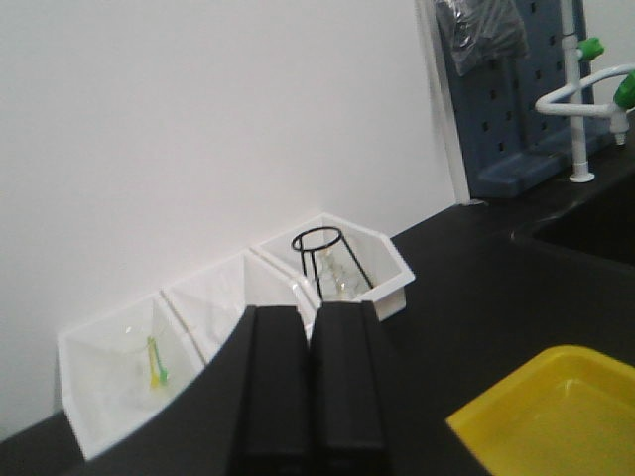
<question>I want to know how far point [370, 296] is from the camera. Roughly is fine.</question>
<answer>0.69m</answer>
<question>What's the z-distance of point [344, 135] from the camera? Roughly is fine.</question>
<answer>0.89m</answer>
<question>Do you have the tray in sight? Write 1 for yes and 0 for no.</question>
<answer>1</answer>
